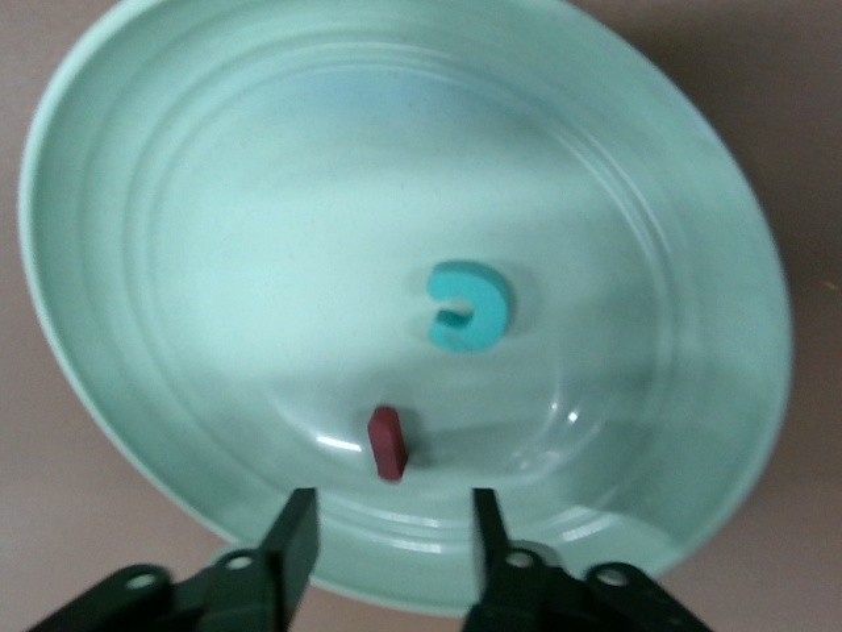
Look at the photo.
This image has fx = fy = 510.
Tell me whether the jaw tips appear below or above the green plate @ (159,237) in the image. below
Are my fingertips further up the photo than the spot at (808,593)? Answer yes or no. yes
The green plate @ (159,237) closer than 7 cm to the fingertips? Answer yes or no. no
